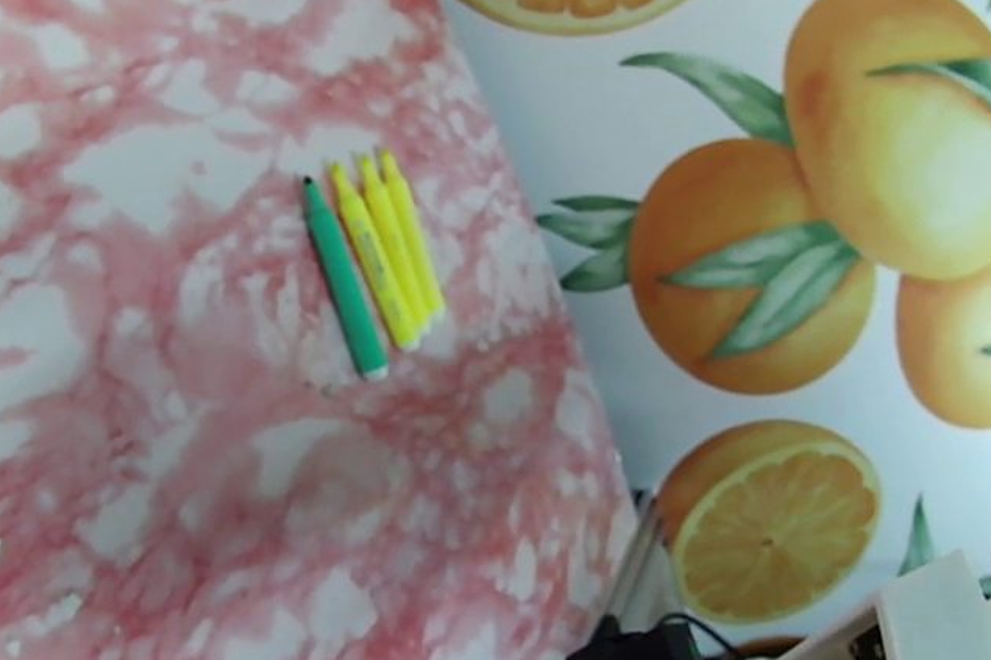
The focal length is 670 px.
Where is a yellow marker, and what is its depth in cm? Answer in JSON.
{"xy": [353, 214], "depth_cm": 38.2}
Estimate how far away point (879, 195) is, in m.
0.494
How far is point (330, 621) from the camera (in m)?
0.316
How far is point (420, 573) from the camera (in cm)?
38.1
